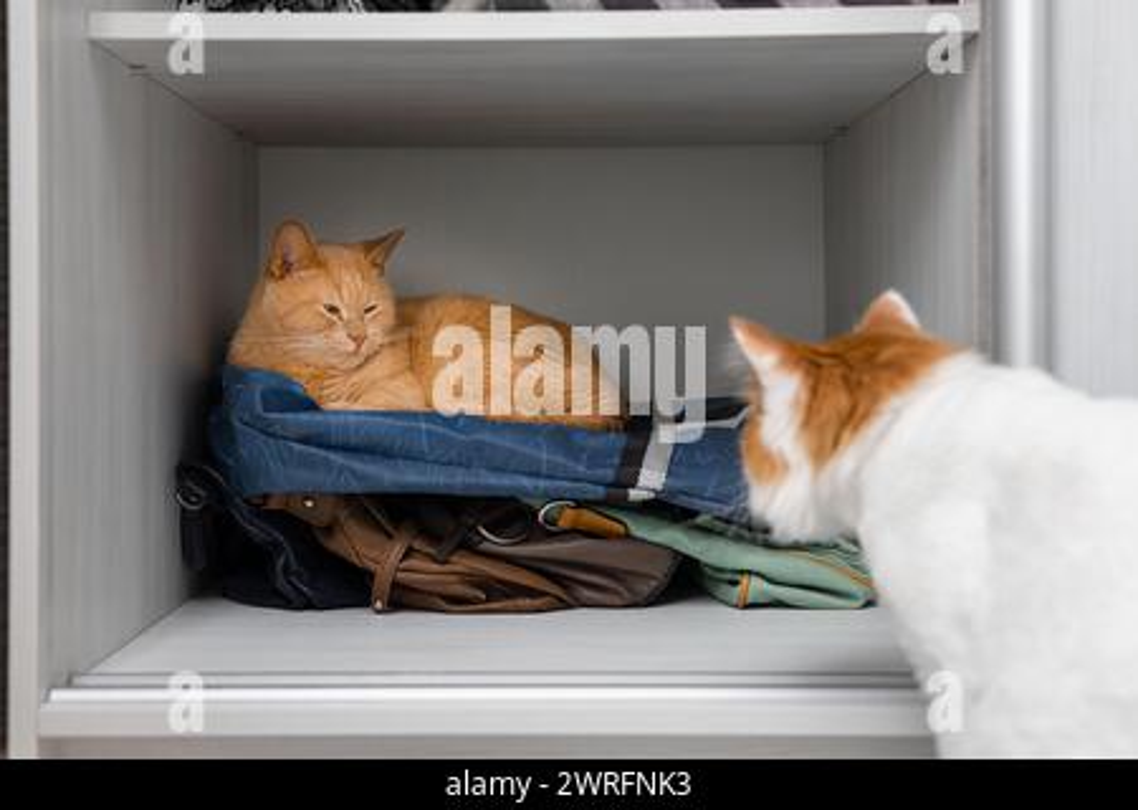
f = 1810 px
Give me the depth of the blue denim fabric at pixel x=443, y=454. Give it in metres. Its depth is about 1.50m.
What's the straight distance from the brown leather bag at pixel x=479, y=553 over to the white shelf board at pixel x=504, y=674, in metres? Looks like 0.24m.
distance camera the white shelf board at pixel x=504, y=674
Give it in metres. That's 1.32m.
how far is the surface at x=985, y=469 from the cabinet shelf at pixel x=537, y=74 in real life
Give it in metres. Roughly 0.51m.
Tell me the distance between the blue denim fabric at pixel x=443, y=454 and the surface at x=489, y=553. Give it in metres. I'd say 0.10m.
Tell me how far into the scene the brown leather bag at pixel x=479, y=553 sits, measured from the camera. Give it in metres. The brown leather bag at pixel x=479, y=553 sits about 1.54m away.
How far away does the cabinet shelf at pixel x=537, y=74 sit from the point where this was shot, in metres? It's roughly 1.46m from the lens.
